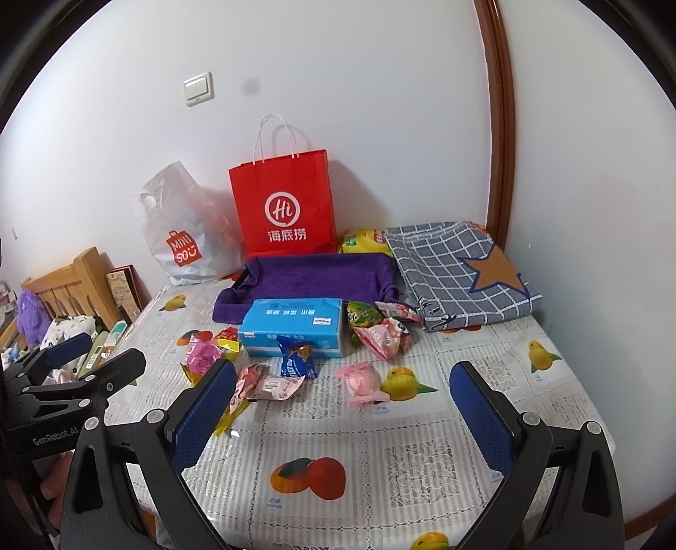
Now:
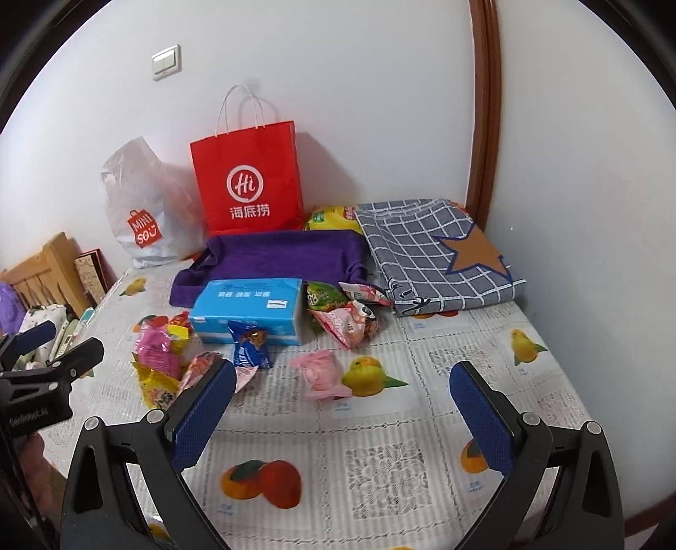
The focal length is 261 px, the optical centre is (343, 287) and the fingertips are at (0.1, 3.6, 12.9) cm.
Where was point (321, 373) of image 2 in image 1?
[363, 381]
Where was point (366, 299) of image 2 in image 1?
[400, 316]
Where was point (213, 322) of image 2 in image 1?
[262, 337]
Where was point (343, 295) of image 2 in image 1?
[379, 313]
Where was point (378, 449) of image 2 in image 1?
[413, 446]
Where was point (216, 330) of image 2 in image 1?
[265, 344]
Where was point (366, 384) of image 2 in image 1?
[401, 391]
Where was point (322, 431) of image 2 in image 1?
[364, 431]
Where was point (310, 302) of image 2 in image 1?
[350, 319]
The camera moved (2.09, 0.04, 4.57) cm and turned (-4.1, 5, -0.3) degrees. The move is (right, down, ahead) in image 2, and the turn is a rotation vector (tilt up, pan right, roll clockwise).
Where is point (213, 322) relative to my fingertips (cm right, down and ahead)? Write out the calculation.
In image 1: (262, 337)
Lens distortion: too large to triangulate
Estimated depth ≈ 31.5 cm
Right of the camera ≈ -17.2 cm
Down from the camera ≈ 4.5 cm
Offset = (right, down, depth) - fingertips = (-17.2, 4.5, 31.5) - (0.1, 3.6, 12.9) = (-17.3, 0.9, 18.6) cm
Between the fingers? no
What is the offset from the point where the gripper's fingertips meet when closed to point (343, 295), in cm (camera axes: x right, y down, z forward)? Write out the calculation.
In image 1: (379, 313)
Lens distortion: small
With the camera's turn undone = (379, 313) rotated by (4.1, -5, 0.3) degrees = (356, 294)
Parallax in x = 356 - 343 = 13 px
Pixels from centre = 356 - 343 = 13 px
Depth = (focal length · move right - pixels from centre · move ahead) / parallax = (261 · 2.09 - 13 · 4.57) / 13 = (545.49 - 59.41) / 13 = 486.08 / 13 = 37.4 cm
Right of the camera = (x - centre x) · depth / focal length = (343 - 343) · 37.4 / 261 = 0.0 cm
Down from the camera = (y - centre y) · depth / focal length = (295 - 287) · 37.4 / 261 = 1.1 cm
Offset = (right, down, depth) - fingertips = (0.0, 1.1, 37.4) - (0.1, 3.6, 12.9) = (-0.1, -2.5, 24.5) cm
Between the fingers? no
